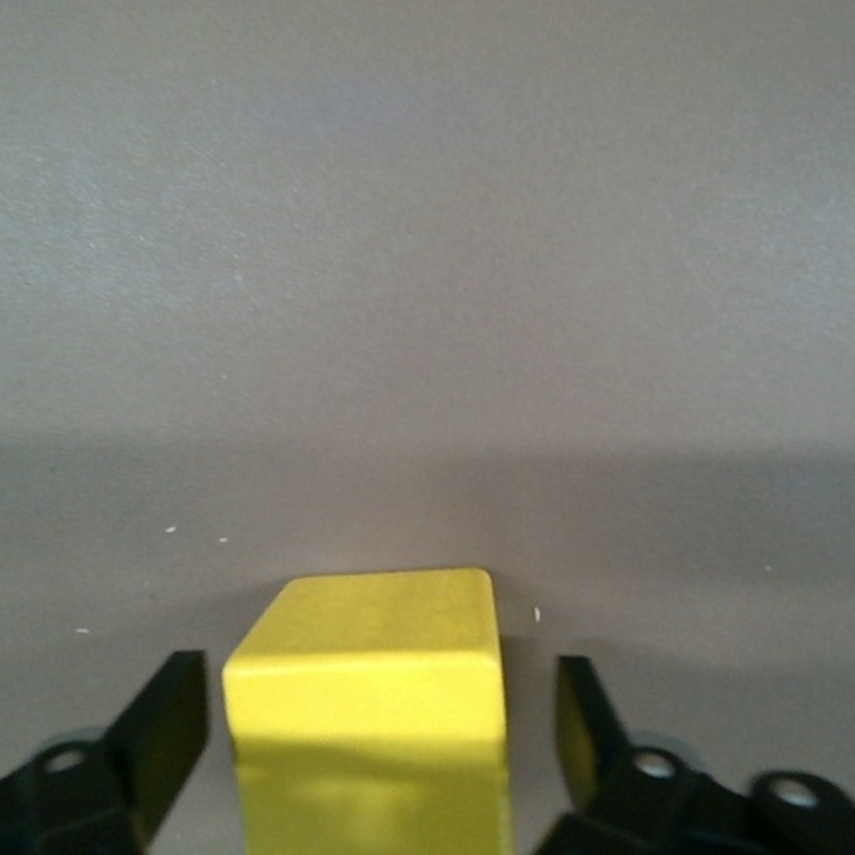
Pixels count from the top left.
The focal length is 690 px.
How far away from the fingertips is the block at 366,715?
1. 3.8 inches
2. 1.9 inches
2. 1.9 inches
